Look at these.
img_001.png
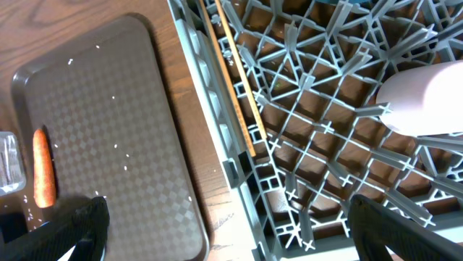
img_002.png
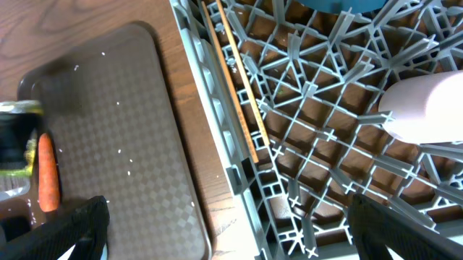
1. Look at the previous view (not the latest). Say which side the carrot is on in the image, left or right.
left
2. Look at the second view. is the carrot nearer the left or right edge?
left
